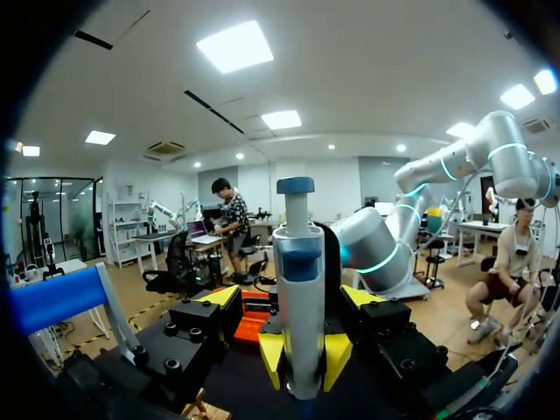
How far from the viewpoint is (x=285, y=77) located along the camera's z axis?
1.71m

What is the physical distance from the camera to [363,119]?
9.146 feet

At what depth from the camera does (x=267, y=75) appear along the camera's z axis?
1.65 meters

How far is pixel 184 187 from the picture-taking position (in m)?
5.44

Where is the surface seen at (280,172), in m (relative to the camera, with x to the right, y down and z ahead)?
(-0.238, -1.301, 5.158)

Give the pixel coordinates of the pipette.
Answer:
(298, 279)

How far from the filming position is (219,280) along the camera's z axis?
8.542ft

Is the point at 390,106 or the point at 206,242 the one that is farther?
the point at 390,106

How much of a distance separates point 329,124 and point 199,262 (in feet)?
10.81

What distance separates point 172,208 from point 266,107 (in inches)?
168.47

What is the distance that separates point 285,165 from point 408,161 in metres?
3.78

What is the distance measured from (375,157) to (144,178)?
6.52 meters

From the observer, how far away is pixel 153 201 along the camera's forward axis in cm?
218.2

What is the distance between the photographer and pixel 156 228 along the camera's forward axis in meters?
4.12

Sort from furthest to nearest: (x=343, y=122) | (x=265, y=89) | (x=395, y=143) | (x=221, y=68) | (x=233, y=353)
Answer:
(x=395, y=143) → (x=343, y=122) → (x=265, y=89) → (x=221, y=68) → (x=233, y=353)

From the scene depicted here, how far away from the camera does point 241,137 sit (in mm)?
3562

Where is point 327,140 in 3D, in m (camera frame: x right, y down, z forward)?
(0.838, -1.691, 3.704)

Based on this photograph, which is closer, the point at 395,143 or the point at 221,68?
the point at 221,68
